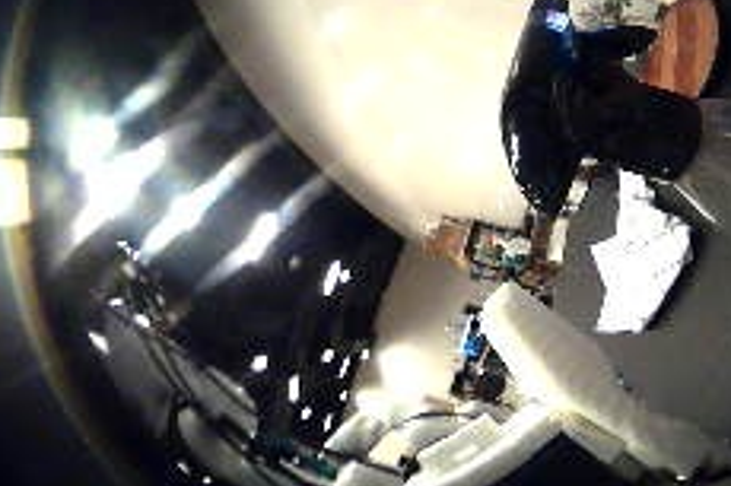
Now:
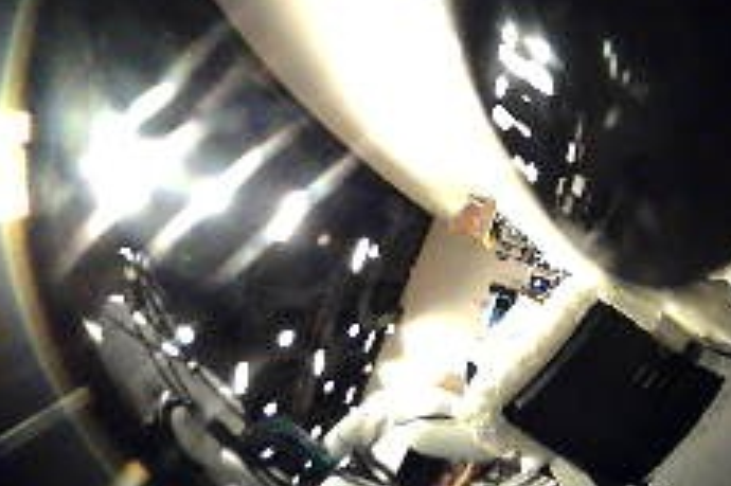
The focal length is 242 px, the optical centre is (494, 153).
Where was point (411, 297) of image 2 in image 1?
[385, 322]
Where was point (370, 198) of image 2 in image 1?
[340, 222]
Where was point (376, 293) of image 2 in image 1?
[349, 319]
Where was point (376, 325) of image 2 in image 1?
[351, 350]
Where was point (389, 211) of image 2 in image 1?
[360, 234]
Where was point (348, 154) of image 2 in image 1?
[319, 174]
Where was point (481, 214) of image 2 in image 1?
[455, 233]
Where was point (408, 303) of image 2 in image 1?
[382, 328]
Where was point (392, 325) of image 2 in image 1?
[367, 350]
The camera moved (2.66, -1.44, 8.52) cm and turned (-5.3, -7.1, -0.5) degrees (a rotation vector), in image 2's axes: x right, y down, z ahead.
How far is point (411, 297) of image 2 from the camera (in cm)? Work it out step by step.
Same point in image 1: (385, 322)
Lens distortion: too large to triangulate
Depth ≈ 511.7 cm
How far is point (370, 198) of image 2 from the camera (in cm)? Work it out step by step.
Same point in image 1: (340, 222)
Lens distortion: too large to triangulate
Depth ≈ 392.4 cm
